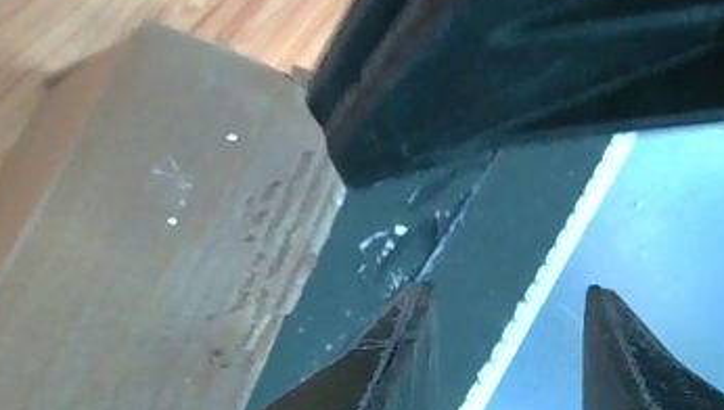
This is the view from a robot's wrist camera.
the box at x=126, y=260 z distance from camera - 0.202 metres
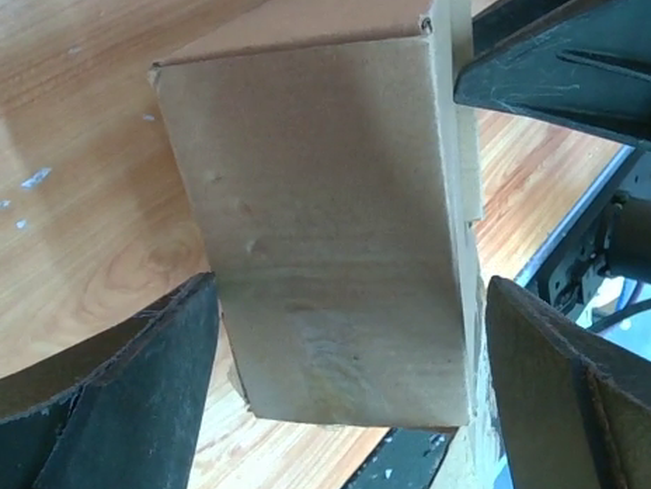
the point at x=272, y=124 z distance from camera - 0.126 metres
